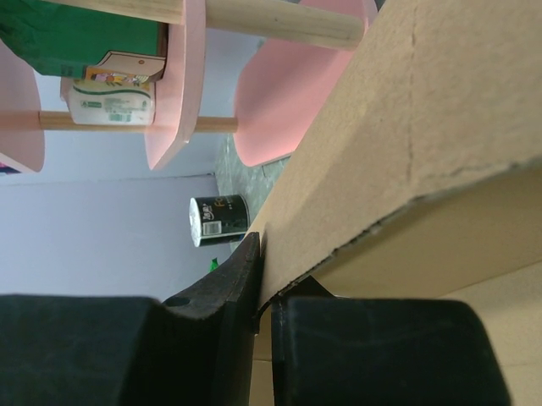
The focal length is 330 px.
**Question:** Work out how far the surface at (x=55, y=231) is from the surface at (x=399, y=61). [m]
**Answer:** 0.847 m

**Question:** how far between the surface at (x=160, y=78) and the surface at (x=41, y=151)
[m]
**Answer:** 0.264 m

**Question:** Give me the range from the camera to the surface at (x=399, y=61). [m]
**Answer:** 0.073 m

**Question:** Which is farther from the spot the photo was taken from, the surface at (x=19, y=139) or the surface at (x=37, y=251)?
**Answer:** The surface at (x=37, y=251)

